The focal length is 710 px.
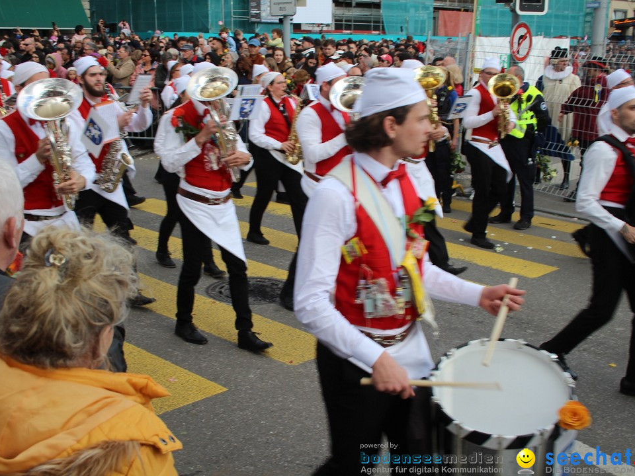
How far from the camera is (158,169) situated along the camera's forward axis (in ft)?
36.6

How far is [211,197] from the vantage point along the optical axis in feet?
17.5

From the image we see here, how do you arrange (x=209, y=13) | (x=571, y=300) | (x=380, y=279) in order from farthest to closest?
(x=209, y=13) → (x=571, y=300) → (x=380, y=279)

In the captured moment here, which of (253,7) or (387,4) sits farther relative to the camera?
(387,4)

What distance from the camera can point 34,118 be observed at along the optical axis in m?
4.55

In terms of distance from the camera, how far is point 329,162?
614cm

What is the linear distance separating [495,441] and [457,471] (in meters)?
0.24

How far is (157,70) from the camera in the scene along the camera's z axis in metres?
14.2

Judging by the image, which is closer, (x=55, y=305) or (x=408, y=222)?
(x=55, y=305)

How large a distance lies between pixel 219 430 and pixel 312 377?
92 centimetres

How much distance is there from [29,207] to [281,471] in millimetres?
2439

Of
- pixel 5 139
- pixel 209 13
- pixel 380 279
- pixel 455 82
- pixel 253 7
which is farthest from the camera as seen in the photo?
pixel 209 13

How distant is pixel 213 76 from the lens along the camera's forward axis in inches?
215

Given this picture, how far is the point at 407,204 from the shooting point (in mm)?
2778

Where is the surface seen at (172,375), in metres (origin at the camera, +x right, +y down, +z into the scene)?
(-1.01, 0.96, 4.95)

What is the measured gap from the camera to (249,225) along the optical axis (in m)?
8.50

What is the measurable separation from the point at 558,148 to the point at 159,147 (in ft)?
24.3

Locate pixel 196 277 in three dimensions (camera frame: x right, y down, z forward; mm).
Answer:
(-925, 305, 5424)

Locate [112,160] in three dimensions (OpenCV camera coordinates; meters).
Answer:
(-1.72, -0.65, 5.96)

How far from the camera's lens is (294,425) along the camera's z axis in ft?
13.9

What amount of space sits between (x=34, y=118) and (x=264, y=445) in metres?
2.51

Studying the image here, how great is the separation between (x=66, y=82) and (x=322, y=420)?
2918 millimetres
